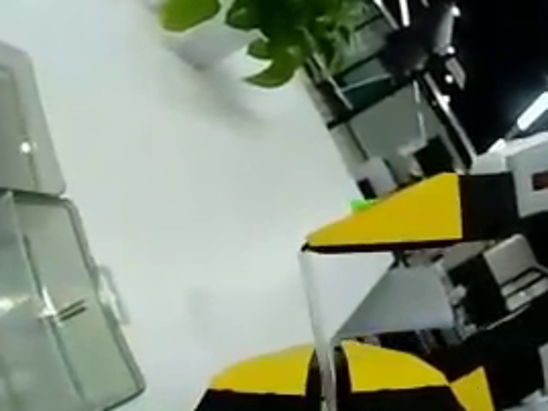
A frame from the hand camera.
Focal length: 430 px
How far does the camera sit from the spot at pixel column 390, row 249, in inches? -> 5.0 inches
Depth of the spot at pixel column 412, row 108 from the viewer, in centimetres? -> 545.5 centimetres
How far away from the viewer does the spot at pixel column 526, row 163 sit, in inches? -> 4.9 inches
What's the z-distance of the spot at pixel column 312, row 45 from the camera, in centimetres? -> 60.9 centimetres
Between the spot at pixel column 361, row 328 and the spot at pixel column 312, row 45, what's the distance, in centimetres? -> 76.0 centimetres
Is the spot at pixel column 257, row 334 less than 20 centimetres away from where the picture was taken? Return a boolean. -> False
